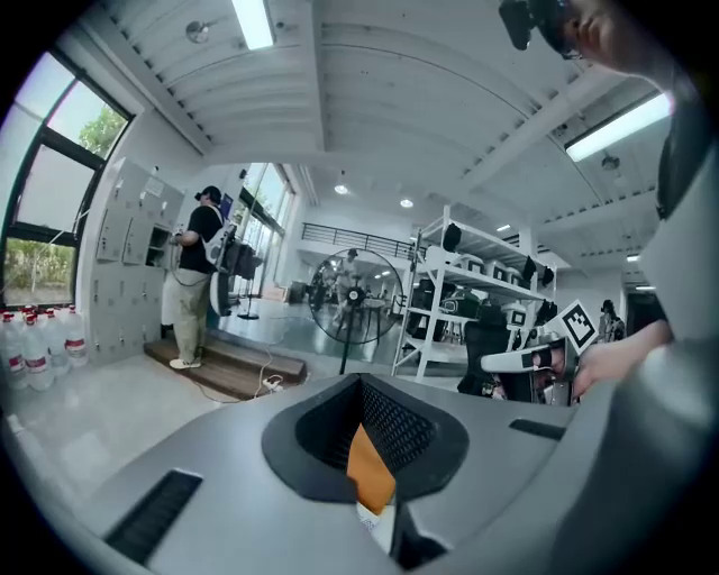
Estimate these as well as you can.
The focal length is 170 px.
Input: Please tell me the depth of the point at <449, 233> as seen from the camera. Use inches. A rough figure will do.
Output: ~53 inches
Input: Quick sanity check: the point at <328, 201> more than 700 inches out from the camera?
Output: No
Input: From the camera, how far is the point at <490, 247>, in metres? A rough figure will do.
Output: ~1.62 metres
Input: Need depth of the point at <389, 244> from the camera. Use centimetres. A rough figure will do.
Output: ~770 centimetres
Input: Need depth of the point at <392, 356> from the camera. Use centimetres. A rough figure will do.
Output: ~231 centimetres
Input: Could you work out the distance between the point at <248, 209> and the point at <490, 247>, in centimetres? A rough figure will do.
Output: ~523 centimetres
